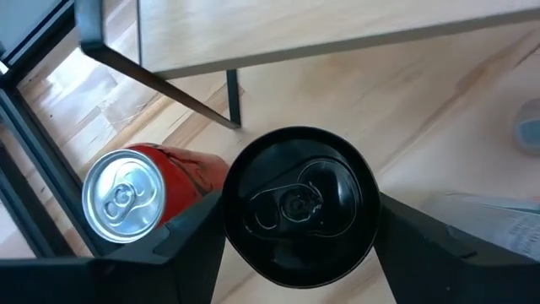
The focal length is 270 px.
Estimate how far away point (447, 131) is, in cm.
24.5
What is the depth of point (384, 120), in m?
0.255
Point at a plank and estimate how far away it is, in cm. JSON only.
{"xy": [205, 36], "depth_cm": 12.8}
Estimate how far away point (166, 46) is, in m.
0.131
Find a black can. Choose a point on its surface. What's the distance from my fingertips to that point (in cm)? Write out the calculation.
Where the fingertips would meet: at (297, 202), depth ≈ 11.0 cm
Black can: at (300, 199), depth ≈ 9.1 cm
Forward = object depth − fingertip depth = 9.1 − 11.0 = -1.9 cm
Right of the fingertips ≈ -0.1 cm
Down from the fingertips ≈ -0.4 cm
Total distance = √(forward² + right² + down²) = √((-1.9)² + (-0.1)² + (-0.4)²) = 1.9 cm
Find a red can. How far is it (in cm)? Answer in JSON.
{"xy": [150, 178], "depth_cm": 15.7}
